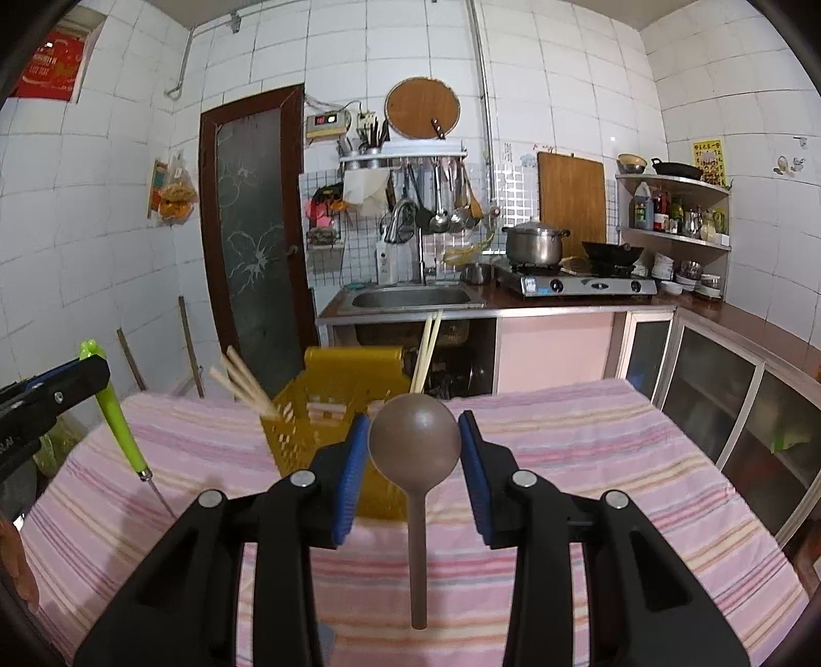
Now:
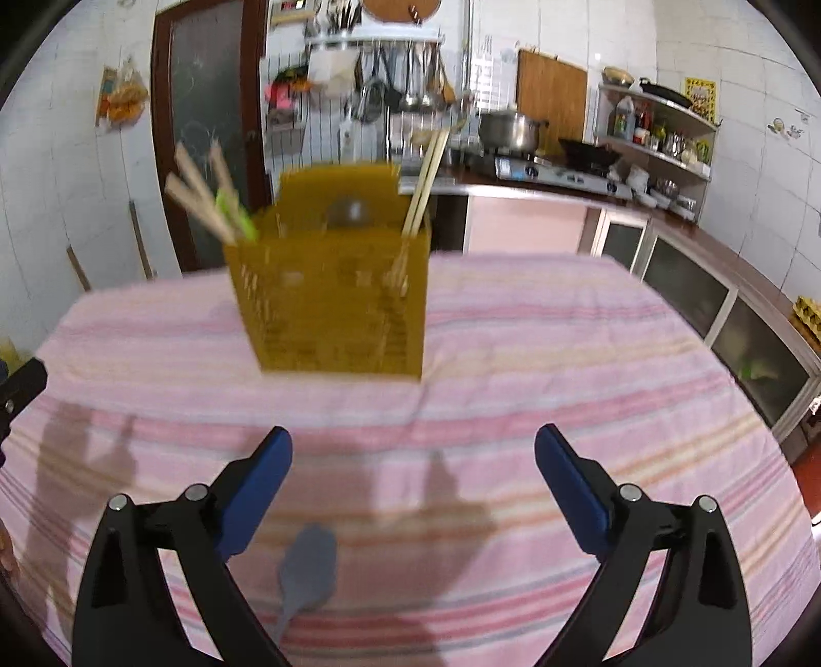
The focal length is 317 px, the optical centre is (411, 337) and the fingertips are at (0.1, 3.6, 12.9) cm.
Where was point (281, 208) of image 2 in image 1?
[308, 378]
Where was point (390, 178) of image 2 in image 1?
[394, 361]
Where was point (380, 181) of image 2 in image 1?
[386, 362]
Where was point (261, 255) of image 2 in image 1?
[291, 428]
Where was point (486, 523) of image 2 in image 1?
[449, 637]
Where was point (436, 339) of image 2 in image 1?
[439, 489]
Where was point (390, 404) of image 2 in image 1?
[391, 545]
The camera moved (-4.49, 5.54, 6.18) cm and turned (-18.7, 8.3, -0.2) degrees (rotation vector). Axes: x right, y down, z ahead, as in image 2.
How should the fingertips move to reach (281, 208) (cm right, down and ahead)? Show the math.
Match in image 1: (308, 378)
Lens distortion: too large to triangulate
Depth ≈ 24.6 cm
Right of the camera ≈ -11.4 cm
Down from the camera ≈ -11.3 cm
Offset = (right, down, depth) − fingertips = (-11.4, -11.3, 24.6) − (0.1, 3.6, 12.9) = (-11.5, -14.9, 11.7) cm
Would the fingertips close on that exact spot? no
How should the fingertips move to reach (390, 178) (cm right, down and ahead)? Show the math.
Match in image 1: (394, 361)
Lens distortion: too large to triangulate
Depth ≈ 23.7 cm
Right of the camera ≈ -1.7 cm
Down from the camera ≈ -13.1 cm
Offset = (right, down, depth) − fingertips = (-1.7, -13.1, 23.7) − (0.1, 3.6, 12.9) = (-1.8, -16.7, 10.8) cm
Would the fingertips close on that exact spot? no
